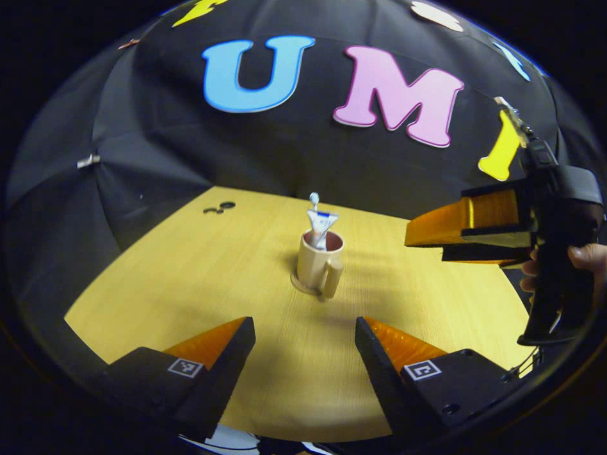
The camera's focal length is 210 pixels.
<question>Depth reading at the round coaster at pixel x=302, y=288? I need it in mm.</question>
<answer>387</answer>
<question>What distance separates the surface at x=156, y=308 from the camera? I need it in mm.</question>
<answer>283</answer>
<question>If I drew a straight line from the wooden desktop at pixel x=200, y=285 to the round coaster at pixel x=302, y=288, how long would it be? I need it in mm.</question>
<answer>206</answer>
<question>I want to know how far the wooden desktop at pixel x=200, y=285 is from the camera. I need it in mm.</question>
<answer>358</answer>
